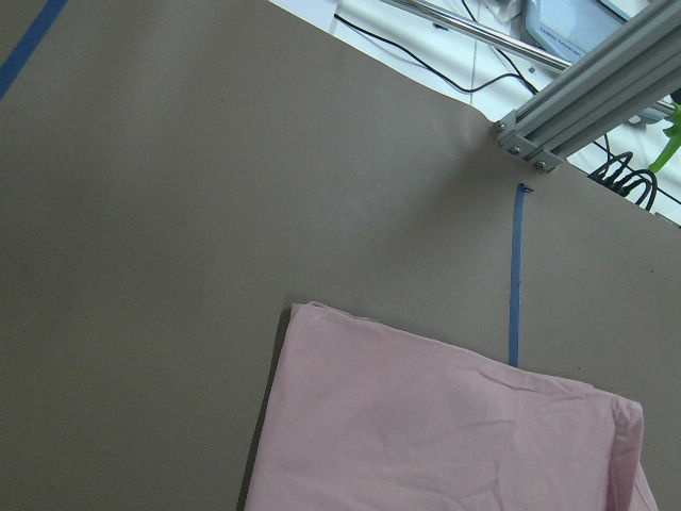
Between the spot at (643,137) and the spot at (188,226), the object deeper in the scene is the spot at (643,137).
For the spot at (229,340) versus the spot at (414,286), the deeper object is the spot at (414,286).
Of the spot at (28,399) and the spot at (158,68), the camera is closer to the spot at (28,399).
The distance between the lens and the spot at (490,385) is 37.5 centimeters.
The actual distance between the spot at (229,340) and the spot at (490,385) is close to 20.0 centimeters.
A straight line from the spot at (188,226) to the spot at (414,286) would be 17.0 centimeters long.
